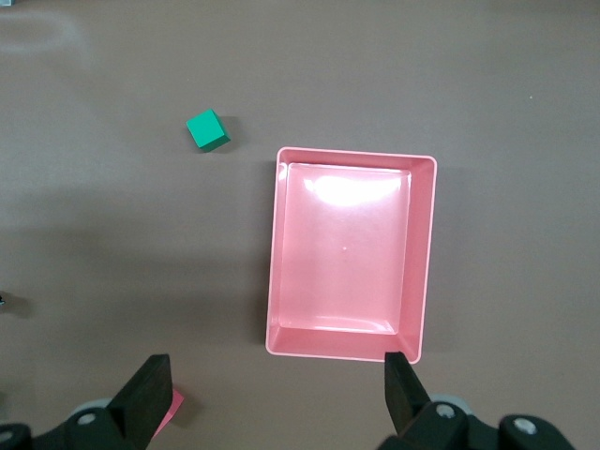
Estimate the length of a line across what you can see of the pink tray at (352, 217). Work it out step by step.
Physical size ≈ 32.5 cm
Opposite edges: (344, 358), (357, 152)
Size in pixels = √((357 − 344)² + (358 − 152)²) = 206 px
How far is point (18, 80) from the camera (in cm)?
64.8
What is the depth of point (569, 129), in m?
0.625
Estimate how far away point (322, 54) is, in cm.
63.0
